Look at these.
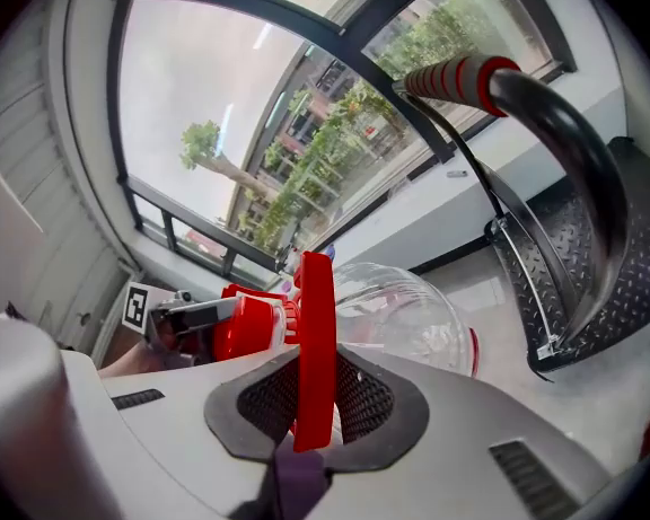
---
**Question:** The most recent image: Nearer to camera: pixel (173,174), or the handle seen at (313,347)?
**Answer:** the handle seen at (313,347)

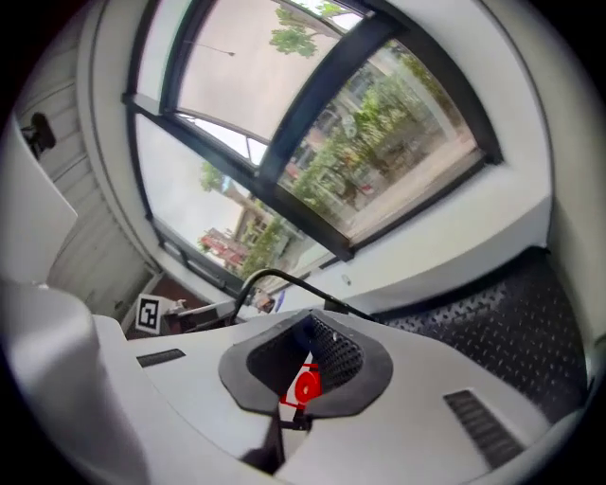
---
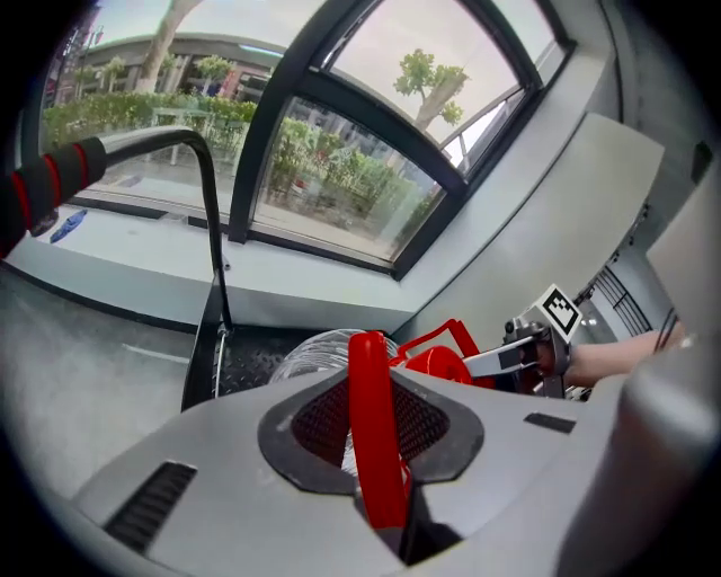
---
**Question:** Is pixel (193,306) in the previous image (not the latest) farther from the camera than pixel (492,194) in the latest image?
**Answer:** yes

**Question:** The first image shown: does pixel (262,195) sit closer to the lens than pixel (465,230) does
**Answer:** no

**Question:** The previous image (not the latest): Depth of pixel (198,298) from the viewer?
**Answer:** 2.863 meters

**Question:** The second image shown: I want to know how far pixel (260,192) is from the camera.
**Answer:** 0.674 meters

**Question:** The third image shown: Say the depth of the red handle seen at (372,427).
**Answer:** 0.083 meters

